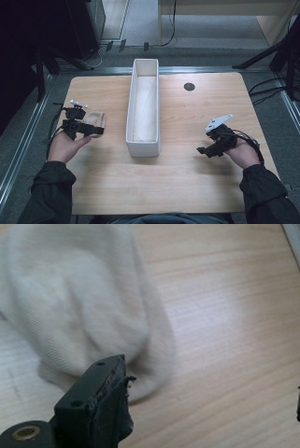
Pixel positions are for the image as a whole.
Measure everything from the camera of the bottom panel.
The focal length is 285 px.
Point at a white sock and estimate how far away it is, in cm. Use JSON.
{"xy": [75, 312], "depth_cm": 12.5}
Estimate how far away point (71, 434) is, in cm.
7.1
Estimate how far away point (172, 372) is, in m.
0.170
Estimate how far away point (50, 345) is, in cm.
11.9
